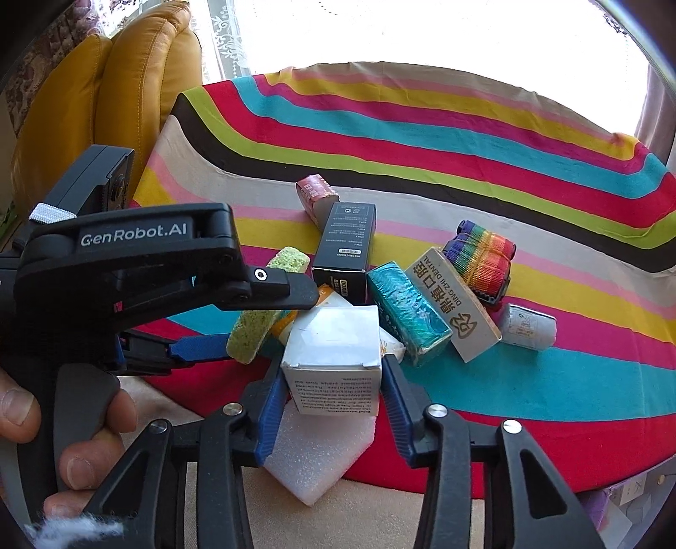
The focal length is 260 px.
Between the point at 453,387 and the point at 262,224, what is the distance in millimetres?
248

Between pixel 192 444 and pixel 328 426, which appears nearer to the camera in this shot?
pixel 192 444

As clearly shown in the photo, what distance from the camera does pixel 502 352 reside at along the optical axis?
164mm

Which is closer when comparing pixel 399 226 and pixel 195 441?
pixel 195 441

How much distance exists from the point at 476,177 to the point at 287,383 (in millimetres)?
377

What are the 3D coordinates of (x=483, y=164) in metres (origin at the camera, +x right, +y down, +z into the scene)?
(0.239, -0.204, 0.327)

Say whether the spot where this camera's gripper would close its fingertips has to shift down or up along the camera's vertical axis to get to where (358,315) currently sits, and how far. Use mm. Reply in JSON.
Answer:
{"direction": "up", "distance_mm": 26}

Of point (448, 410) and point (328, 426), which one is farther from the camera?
point (328, 426)

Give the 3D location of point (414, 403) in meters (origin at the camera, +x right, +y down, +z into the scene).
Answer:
(0.028, 0.038, 0.080)

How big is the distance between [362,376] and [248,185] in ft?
1.069

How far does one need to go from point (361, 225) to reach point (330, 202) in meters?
0.048

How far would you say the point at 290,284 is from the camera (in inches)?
4.75

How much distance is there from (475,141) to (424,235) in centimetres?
26.9

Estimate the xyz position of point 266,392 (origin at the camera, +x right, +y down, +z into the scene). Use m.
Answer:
(-0.024, 0.036, 0.086)

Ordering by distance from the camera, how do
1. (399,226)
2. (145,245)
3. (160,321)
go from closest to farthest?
1. (145,245)
2. (160,321)
3. (399,226)

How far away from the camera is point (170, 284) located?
0.275 feet

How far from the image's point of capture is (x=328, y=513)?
0.100 meters

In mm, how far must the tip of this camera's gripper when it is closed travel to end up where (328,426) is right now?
32

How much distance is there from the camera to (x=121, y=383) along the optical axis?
0.172 metres

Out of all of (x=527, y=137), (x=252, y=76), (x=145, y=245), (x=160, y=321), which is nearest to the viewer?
(x=145, y=245)

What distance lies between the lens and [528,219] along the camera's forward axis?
0.255m

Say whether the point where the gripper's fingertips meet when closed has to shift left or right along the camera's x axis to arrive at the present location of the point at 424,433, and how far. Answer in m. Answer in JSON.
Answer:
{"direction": "right", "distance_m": 0.028}

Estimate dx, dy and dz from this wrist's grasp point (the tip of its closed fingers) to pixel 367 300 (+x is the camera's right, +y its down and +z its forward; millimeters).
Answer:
(24, -31, 61)

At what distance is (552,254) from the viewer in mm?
218

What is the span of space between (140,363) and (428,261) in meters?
0.198

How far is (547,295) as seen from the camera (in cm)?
18.7

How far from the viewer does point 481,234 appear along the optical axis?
0.193 m
